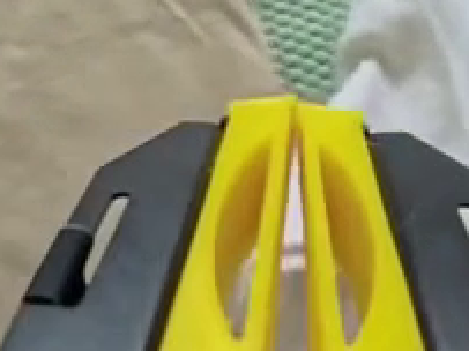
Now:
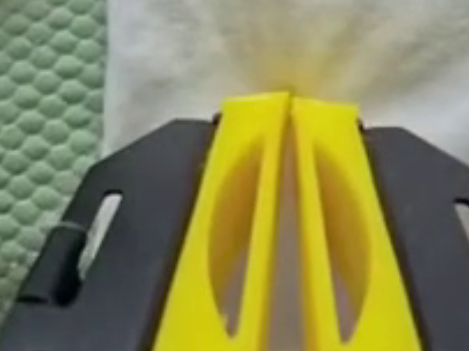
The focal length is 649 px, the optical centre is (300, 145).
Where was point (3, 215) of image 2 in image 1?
out of view
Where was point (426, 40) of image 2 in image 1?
out of view
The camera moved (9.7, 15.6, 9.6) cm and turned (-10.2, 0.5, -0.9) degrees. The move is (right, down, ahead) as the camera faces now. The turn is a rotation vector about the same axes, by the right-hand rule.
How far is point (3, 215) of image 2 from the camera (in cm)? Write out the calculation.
Same point in image 1: out of view, so can't triangulate
Depth by eye ≈ 17.8 cm
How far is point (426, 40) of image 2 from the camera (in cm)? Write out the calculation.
Same point in image 1: out of view, so can't triangulate
Depth by eye ≈ 16.8 cm
